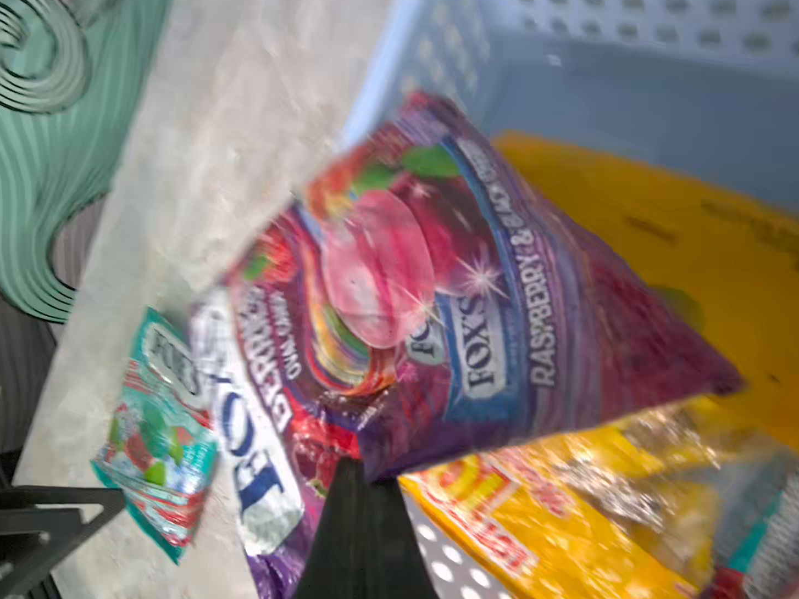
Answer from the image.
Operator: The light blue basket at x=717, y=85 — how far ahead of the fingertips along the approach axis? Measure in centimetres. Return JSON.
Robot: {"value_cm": 12}
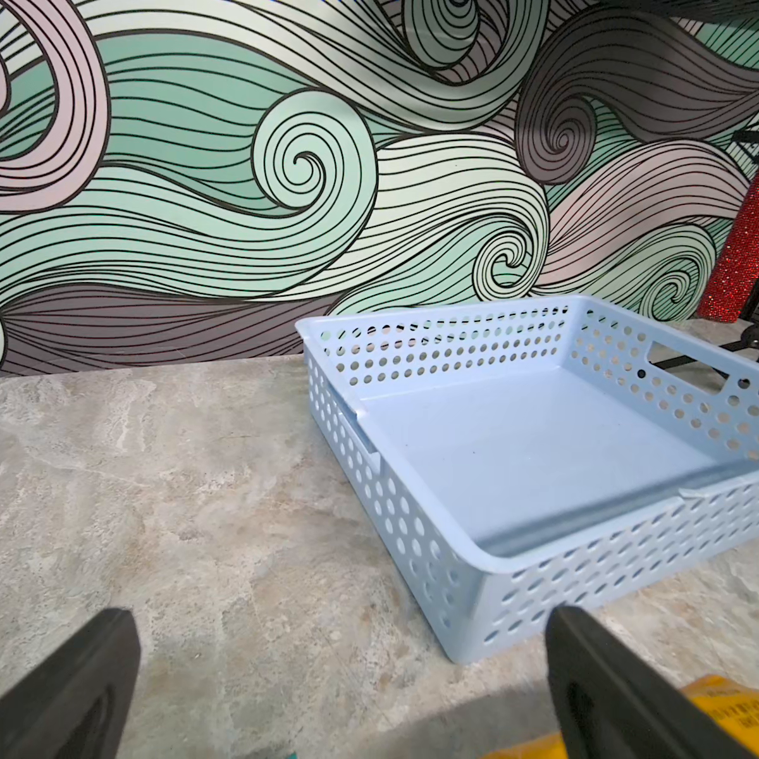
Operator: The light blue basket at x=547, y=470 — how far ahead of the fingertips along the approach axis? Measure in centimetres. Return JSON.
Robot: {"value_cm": 21}
